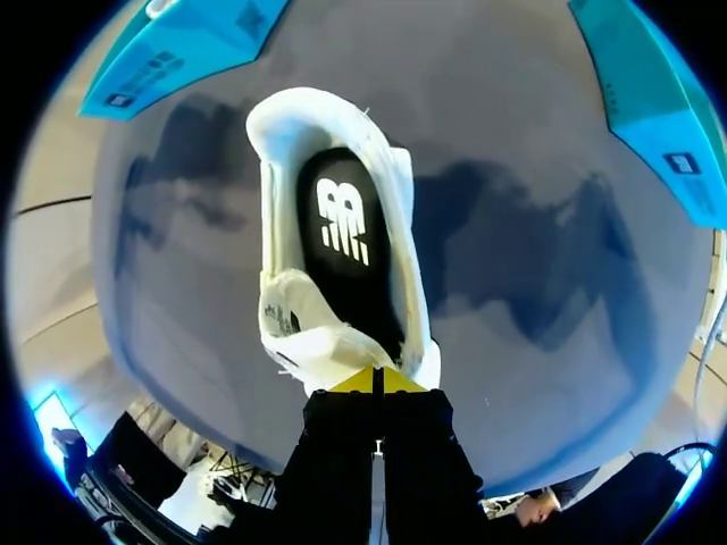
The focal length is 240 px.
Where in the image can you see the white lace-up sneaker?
(285, 149)

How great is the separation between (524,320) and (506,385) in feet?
0.258

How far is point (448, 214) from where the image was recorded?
7.21 inches

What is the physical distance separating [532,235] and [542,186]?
0.047 meters

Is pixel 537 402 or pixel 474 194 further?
pixel 537 402

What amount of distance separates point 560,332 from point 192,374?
497mm

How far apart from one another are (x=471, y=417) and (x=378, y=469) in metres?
0.166

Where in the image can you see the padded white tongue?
(301, 323)

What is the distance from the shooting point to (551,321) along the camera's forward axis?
196 mm

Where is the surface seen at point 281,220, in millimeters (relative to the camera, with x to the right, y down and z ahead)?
(-55, -33, 123)

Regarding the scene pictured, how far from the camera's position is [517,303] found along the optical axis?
7.68 inches

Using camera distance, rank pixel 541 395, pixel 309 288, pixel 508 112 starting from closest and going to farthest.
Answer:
pixel 309 288 → pixel 508 112 → pixel 541 395

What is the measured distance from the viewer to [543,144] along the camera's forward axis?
15.6 centimetres

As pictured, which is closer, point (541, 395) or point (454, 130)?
point (454, 130)

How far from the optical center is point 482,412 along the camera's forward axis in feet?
0.751

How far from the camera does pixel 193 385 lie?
10.76 inches

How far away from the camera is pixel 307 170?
143mm

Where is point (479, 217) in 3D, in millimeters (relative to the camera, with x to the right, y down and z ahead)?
(83, -51, 181)

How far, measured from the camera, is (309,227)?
6.09 inches

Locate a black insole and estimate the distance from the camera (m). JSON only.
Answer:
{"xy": [341, 239], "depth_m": 0.155}
